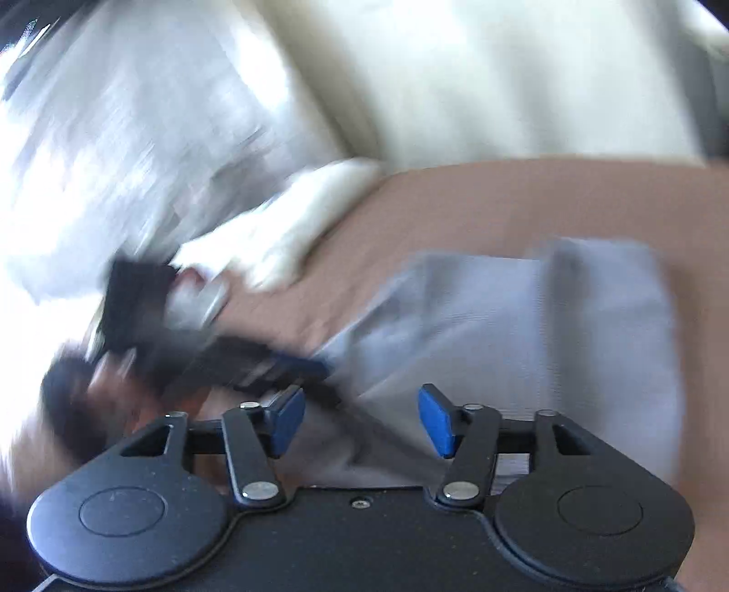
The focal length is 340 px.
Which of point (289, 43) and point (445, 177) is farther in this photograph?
point (289, 43)

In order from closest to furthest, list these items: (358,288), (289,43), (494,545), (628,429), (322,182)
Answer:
(494,545) → (628,429) → (358,288) → (322,182) → (289,43)

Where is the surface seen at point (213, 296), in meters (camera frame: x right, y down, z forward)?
(-0.318, -0.052, 0.722)

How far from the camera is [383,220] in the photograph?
25.02 inches

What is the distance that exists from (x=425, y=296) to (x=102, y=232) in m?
1.105

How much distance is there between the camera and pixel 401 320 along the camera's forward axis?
362 millimetres

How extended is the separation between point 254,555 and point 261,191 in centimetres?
132.9

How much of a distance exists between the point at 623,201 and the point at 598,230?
0.086 meters

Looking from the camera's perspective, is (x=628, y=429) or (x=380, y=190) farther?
(x=380, y=190)

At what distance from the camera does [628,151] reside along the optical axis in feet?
1.724

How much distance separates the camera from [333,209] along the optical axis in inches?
26.76

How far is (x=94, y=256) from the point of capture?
90.8cm

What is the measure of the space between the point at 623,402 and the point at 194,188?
124.7 centimetres

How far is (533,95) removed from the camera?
1.961 ft

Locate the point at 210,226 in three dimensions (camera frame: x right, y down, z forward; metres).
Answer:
(-0.496, -0.316, 1.073)

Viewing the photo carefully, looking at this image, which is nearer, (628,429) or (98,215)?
(628,429)

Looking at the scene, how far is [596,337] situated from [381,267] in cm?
34.0

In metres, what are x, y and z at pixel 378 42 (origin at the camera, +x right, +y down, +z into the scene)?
(0.062, -0.800, 0.763)

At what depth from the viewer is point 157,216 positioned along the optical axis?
1.000m

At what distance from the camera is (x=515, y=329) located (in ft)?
0.916

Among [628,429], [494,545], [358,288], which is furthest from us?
[358,288]

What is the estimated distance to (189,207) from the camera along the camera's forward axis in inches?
40.88

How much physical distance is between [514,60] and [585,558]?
0.875 metres
